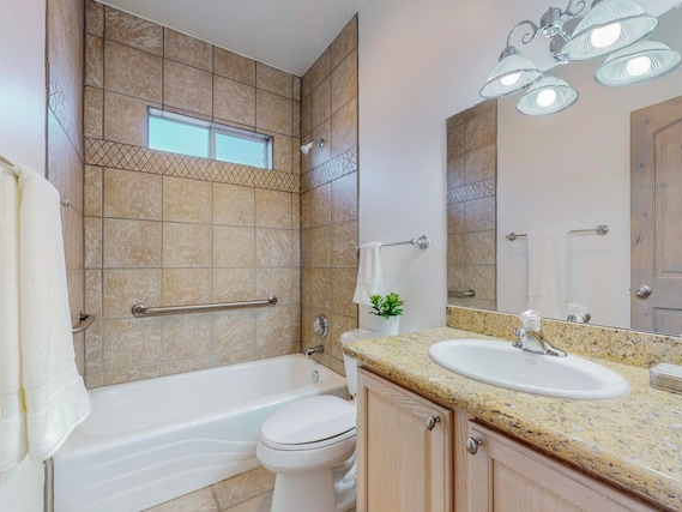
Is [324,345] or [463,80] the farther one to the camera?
[324,345]

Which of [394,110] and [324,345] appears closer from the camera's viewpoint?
[394,110]

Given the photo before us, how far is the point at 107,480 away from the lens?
1.34 meters

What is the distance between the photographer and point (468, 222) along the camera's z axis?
4.15ft

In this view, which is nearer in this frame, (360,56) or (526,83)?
(526,83)

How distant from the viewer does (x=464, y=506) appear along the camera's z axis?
643 millimetres

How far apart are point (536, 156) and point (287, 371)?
219cm

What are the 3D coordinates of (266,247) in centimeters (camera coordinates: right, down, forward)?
(-61, -7, 245)

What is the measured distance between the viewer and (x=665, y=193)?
0.76 m

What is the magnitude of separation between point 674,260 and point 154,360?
2.59 metres

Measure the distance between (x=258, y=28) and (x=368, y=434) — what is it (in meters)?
2.47

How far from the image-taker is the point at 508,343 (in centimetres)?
101

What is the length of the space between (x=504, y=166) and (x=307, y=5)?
5.31 feet

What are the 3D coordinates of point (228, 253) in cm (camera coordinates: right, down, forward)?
(-86, -2, 229)

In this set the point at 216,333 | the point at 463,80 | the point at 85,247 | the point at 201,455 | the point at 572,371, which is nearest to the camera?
the point at 572,371

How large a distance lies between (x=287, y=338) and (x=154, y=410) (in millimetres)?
1012

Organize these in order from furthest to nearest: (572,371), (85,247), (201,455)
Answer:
(85,247) → (201,455) → (572,371)

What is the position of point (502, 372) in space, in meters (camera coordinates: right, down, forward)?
(0.51, 0.37, 0.94)

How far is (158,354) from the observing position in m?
2.07

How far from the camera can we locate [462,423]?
2.16 ft

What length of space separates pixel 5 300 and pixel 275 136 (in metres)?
2.18

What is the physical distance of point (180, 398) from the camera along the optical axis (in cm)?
208

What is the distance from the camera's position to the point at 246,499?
1513mm
